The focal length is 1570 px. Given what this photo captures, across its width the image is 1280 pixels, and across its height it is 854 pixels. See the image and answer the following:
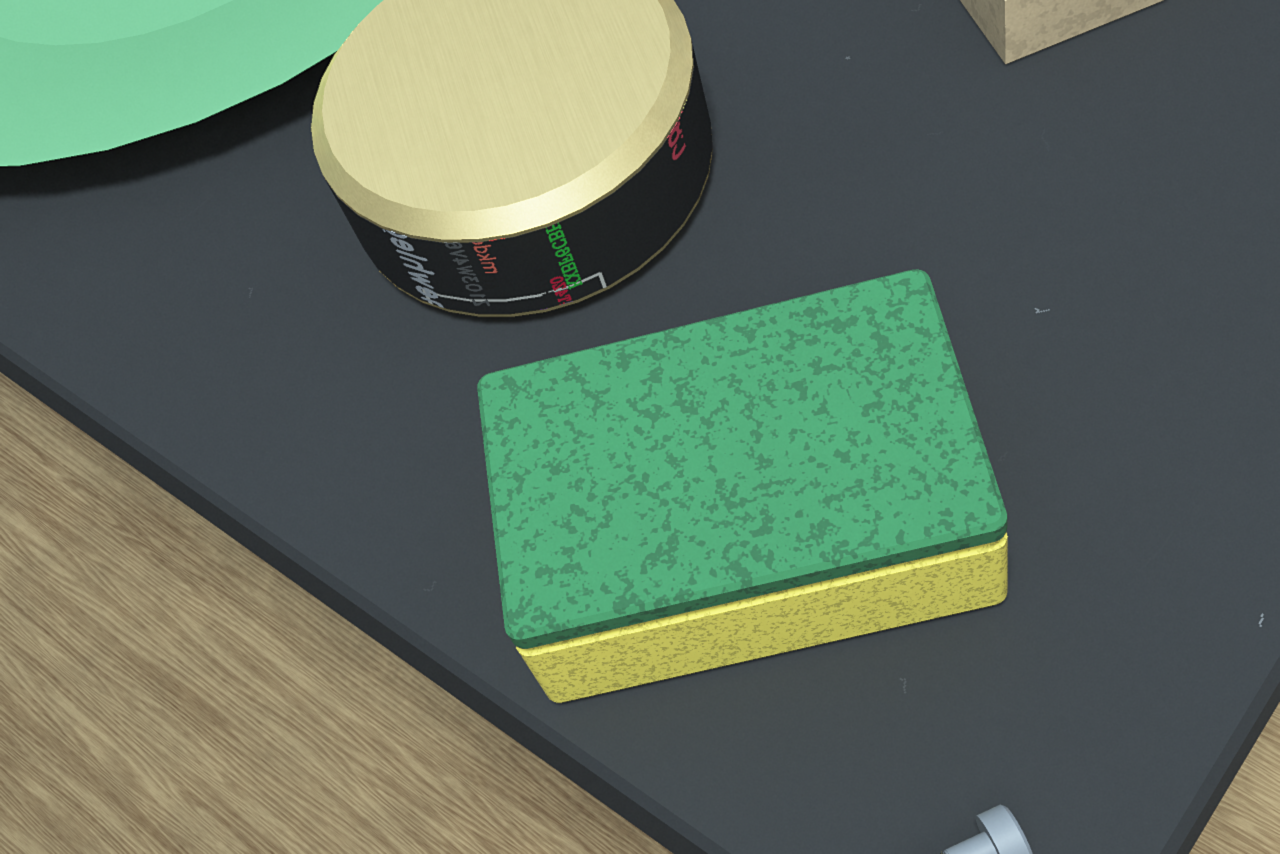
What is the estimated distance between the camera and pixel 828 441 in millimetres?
275

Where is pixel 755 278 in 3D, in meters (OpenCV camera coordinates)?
(0.025, -0.032, 0.336)

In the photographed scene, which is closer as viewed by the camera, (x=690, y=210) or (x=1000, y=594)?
(x=1000, y=594)

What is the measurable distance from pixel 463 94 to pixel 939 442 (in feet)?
0.431

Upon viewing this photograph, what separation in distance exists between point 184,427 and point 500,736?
974 millimetres

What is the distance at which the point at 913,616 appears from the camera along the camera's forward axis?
283 mm

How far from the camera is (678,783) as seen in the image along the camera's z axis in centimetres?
28.0

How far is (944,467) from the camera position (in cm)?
26.7

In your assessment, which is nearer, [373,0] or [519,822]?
[373,0]

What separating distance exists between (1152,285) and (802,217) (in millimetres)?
75

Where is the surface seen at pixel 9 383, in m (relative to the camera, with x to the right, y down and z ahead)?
(-0.643, -0.044, 1.599)

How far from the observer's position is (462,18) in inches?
13.61

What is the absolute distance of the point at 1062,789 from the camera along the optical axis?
0.874ft

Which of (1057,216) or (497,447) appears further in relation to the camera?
(1057,216)

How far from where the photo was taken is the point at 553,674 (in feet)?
0.921

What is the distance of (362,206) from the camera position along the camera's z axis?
326mm

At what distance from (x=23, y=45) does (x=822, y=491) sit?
10.71 inches
